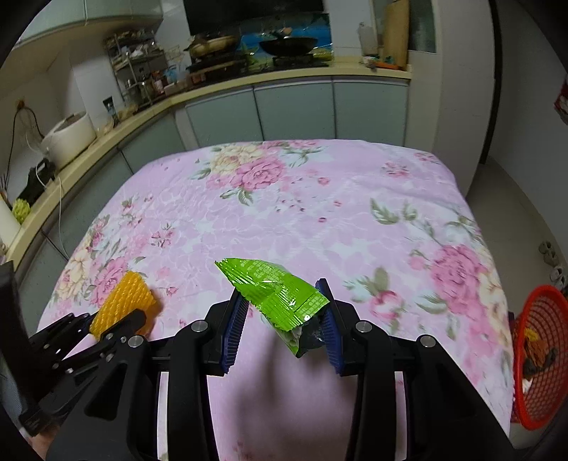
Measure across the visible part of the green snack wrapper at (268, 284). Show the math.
True span ≈ 2.2 cm
Edges: (250, 302), (285, 269)
Span in pixels = sqrt((285 - 250)^2 + (302 - 269)^2) = 48 px
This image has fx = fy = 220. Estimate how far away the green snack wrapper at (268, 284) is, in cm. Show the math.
Depth = focal length * true span / span in pixels = 220 * 2.2 / 48 = 10.1 cm
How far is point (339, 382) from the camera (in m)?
0.128
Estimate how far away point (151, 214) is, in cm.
29.9
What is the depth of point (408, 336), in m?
0.138
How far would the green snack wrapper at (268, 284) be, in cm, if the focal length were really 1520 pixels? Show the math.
Depth = focal length * true span / span in pixels = 1520 * 2.2 / 48 = 69.7 cm
